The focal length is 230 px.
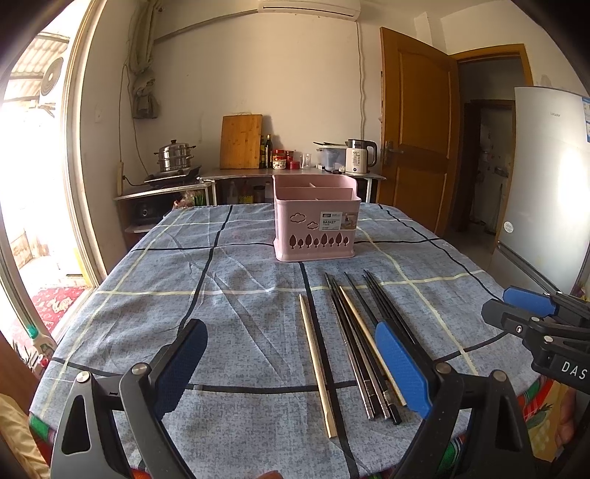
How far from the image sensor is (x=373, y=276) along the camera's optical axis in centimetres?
35.5

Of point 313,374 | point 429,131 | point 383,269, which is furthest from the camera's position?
point 429,131

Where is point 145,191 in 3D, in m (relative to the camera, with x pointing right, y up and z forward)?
(-0.952, 0.433, 1.200)

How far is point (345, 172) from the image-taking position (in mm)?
1384

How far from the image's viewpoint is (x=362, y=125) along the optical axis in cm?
158.5

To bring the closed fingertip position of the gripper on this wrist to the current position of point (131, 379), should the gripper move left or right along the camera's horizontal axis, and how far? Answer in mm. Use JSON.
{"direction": "left", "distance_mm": 57}

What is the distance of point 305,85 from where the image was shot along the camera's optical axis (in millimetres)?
1397

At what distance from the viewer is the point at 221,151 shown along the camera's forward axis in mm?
1540

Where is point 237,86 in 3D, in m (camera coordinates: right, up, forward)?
(-0.426, 1.335, 1.350)

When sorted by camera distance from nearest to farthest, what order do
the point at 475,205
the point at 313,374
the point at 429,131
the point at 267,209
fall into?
the point at 313,374 → the point at 267,209 → the point at 429,131 → the point at 475,205

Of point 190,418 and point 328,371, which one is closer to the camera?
point 190,418

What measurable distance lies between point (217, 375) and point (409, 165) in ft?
5.734

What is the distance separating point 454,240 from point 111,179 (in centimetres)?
348.9

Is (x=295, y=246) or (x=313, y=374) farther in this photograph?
(x=295, y=246)

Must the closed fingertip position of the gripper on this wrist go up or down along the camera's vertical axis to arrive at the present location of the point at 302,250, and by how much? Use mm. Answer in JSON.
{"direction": "up", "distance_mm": 49}

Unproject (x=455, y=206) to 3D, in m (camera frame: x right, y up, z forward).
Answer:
(2.258, 0.722, 2.495)

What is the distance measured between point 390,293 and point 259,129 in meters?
1.603

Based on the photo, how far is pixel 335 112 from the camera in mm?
1520

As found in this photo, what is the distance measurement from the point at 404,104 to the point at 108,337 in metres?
1.870

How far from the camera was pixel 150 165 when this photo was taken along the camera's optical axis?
150.1 centimetres

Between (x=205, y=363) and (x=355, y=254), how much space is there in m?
0.329

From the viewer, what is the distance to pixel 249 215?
1.994 ft

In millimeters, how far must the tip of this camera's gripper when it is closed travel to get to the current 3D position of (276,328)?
136

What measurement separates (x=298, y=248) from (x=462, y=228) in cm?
340.1

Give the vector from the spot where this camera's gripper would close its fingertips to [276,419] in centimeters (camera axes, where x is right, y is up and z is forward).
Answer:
(-1.4, -10.2, 2.5)

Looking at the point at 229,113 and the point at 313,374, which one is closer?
the point at 313,374

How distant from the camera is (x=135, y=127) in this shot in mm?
1235
